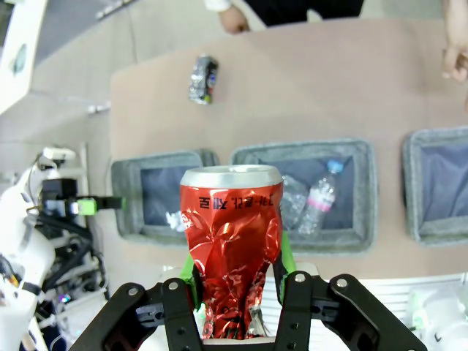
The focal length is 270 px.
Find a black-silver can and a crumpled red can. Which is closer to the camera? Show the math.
Black-silver can: at (203, 77), depth ≈ 59.1 cm
Crumpled red can: at (232, 242), depth ≈ 11.3 cm
Compare the depths: 11.3 < 59.1
Answer: crumpled red can
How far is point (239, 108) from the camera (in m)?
0.61
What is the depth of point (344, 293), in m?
0.09
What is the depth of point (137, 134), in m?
0.73
